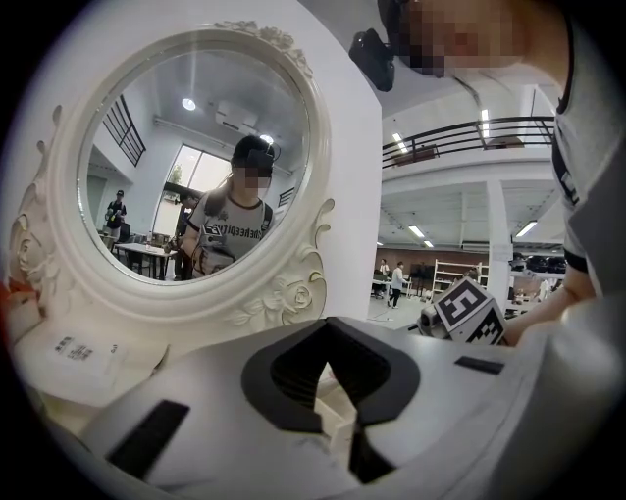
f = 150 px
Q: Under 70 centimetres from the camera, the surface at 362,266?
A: Yes
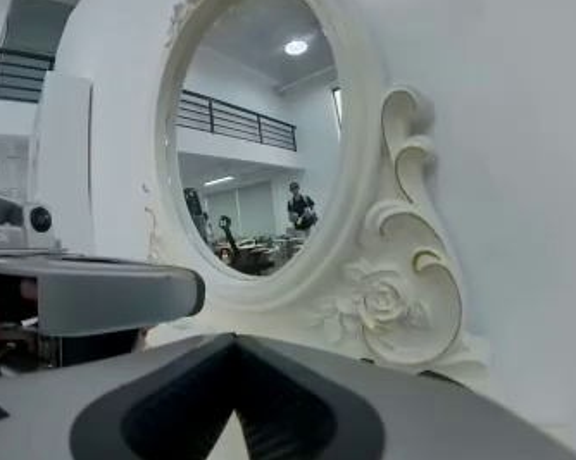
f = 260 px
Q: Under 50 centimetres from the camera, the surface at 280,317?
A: Yes
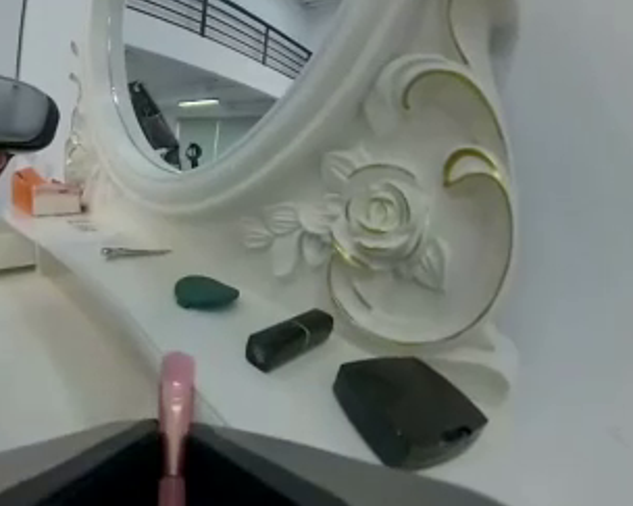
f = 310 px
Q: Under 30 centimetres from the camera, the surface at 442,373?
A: Yes
